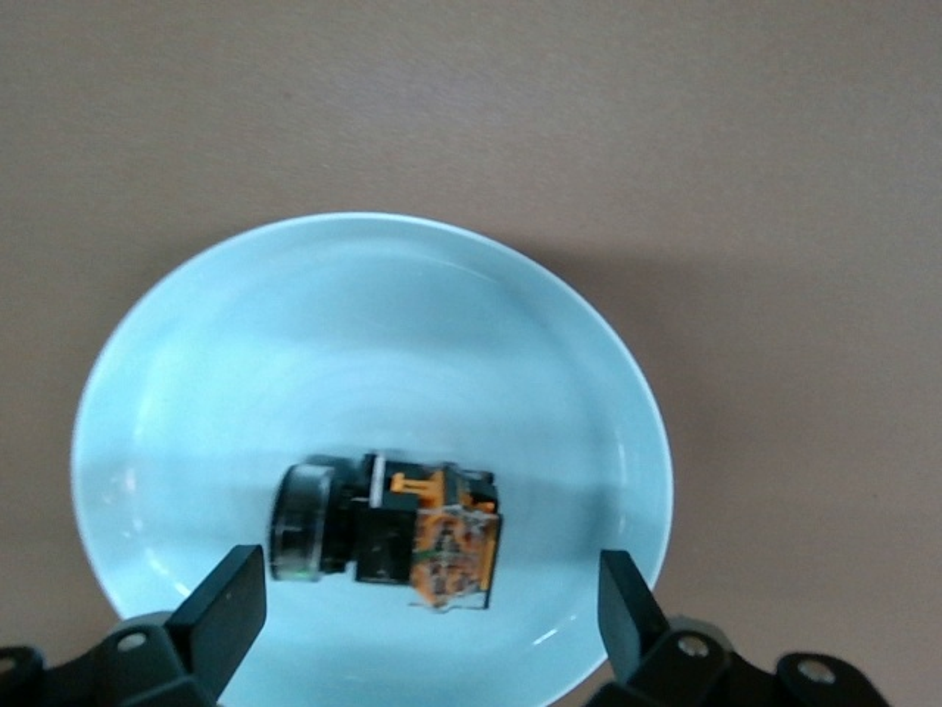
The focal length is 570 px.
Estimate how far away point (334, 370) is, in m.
0.181
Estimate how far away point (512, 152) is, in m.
0.165
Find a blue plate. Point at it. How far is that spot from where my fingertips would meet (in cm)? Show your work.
Where the fingertips would meet: at (437, 563), depth ≈ 16.4 cm
Blue plate: at (348, 335), depth ≈ 17.8 cm
Forward = object depth − fingertip depth = 17.8 − 16.4 = 1.4 cm
Right of the fingertips ≈ -2.9 cm
Down from the fingertips ≈ -6.6 cm
Distance = √(forward² + right² + down²) = √(1.4² + (-2.9)² + (-6.6)²) = 7.3 cm
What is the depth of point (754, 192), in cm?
16.8
